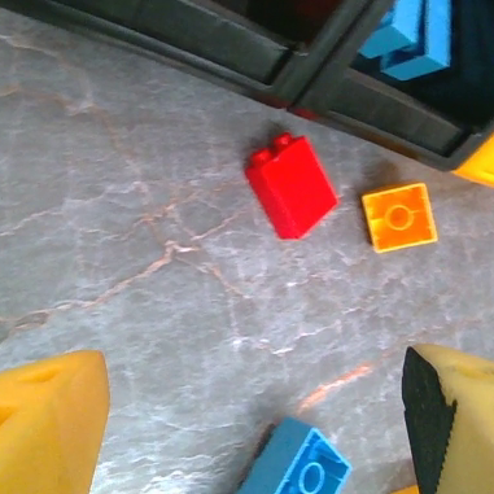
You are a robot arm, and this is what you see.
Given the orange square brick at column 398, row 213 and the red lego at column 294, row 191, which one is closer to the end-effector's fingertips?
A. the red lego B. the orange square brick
A.
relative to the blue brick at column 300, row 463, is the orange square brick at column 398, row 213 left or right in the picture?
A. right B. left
A.
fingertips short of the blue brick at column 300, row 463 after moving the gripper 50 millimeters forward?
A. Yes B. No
A.
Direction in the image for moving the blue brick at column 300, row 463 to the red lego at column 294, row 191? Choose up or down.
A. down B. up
B.
